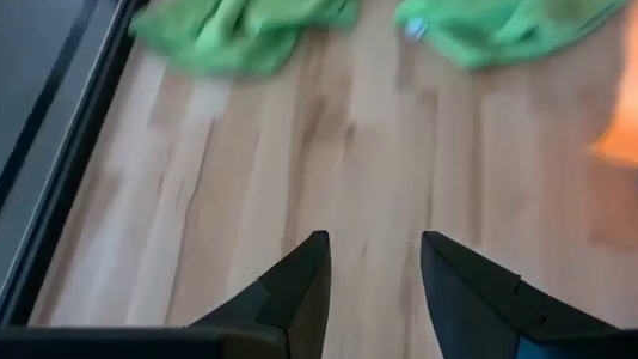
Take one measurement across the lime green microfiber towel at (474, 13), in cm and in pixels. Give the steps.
True span: about 21.7 cm
Opposite edges: (396, 13), (611, 13)
Span in pixels = 611 - 396 = 215 px
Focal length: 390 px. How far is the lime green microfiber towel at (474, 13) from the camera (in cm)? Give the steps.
Depth = focal length * true span / span in pixels = 390 * 21.7 / 215 = 39.4 cm
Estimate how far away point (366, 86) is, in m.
0.41
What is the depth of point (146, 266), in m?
0.36
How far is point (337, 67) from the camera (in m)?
0.42
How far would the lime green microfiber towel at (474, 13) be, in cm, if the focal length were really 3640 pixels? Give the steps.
Depth = focal length * true span / span in pixels = 3640 * 21.7 / 215 = 367.4 cm
